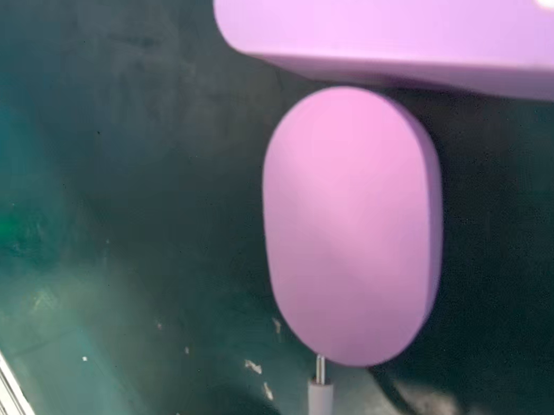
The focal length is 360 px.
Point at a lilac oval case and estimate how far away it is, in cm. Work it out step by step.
Location: (351, 188)
Opposite edges: (265, 230), (441, 223)
Size in pixels = √((441 − 265)² + (230 − 223)²) = 176 px
Physical size ≈ 4.2 cm
Distance from the camera = focal length × physical size ÷ size in pixels = 360 × 4.2 ÷ 176 = 8.6 cm
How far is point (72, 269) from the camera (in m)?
0.185
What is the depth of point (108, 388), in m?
0.191
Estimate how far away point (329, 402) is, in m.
0.089
